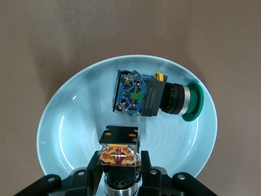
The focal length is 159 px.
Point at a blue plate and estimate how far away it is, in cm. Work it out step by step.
Location: (61, 134)
Edges: (41, 116), (216, 115)
Size in the image = √((216 − 41)² + (116 − 115)²) = 175 px
Real size ≈ 16.9 cm
Distance = focal length × real size ÷ size in the image = 159 × 16.9 ÷ 175 = 15.4 cm
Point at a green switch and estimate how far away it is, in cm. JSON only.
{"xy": [154, 97], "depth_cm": 13.4}
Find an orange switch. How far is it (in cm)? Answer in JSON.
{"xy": [118, 149], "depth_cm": 13.5}
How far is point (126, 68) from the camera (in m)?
0.15
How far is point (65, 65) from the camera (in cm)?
14.4
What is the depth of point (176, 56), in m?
0.16
